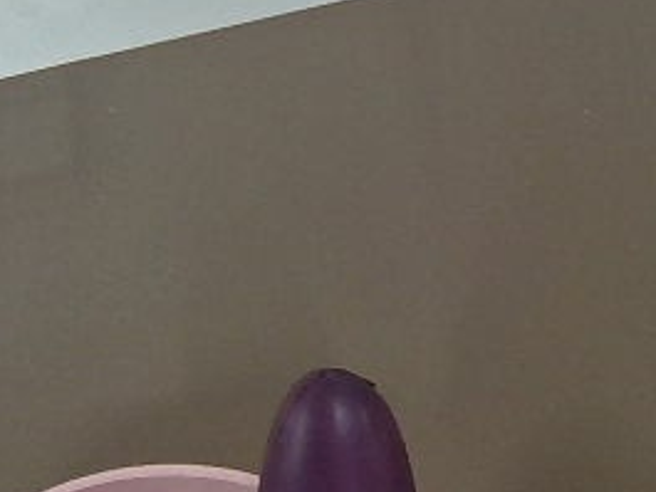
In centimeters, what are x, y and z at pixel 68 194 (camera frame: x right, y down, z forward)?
(-8.0, -1.6, 36.5)

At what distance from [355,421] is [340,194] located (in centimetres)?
9.6

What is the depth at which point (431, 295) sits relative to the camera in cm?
32.2

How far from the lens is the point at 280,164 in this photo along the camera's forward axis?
13.49 inches

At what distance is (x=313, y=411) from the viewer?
259 millimetres

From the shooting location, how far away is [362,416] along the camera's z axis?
0.845 feet

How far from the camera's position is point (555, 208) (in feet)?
1.029

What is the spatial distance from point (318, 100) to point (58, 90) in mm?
87

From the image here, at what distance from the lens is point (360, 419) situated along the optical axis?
0.844 ft

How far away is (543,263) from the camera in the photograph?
313mm

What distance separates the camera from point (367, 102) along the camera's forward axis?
33.6 cm

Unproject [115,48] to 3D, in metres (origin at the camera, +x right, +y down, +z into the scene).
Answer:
(-0.086, -0.080, 0.473)

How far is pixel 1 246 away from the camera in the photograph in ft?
1.214

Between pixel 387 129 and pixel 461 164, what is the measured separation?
0.081 ft

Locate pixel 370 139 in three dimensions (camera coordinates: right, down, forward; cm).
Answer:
(1.2, -3.1, 33.4)

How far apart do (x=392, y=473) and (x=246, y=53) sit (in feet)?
0.490

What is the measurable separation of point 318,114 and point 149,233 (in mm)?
63
